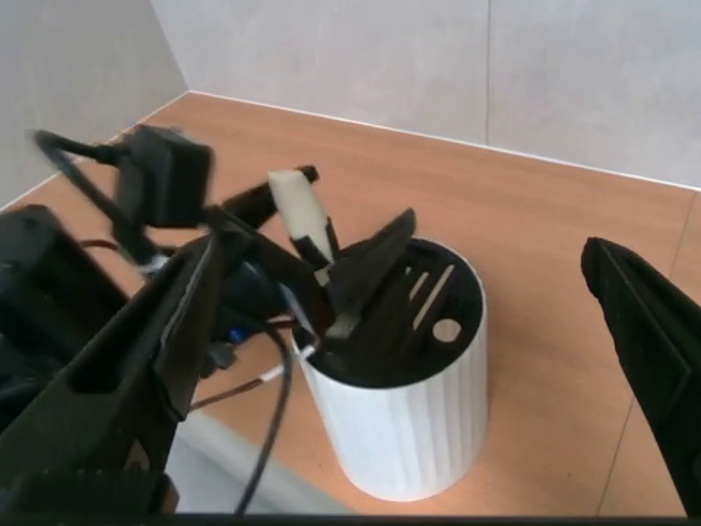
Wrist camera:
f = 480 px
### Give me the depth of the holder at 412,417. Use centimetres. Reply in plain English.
The holder at 412,417 appears at a camera distance of 35.5 centimetres.

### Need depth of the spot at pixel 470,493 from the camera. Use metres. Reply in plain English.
The estimated depth of the spot at pixel 470,493 from the camera is 0.444 metres.

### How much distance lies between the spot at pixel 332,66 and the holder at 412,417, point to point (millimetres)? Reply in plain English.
From the spot at pixel 332,66 to the holder at 412,417 it is 734 millimetres.

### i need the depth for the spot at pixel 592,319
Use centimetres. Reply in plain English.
The spot at pixel 592,319 sits 55.8 centimetres from the camera.

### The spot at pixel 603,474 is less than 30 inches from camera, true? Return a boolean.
true

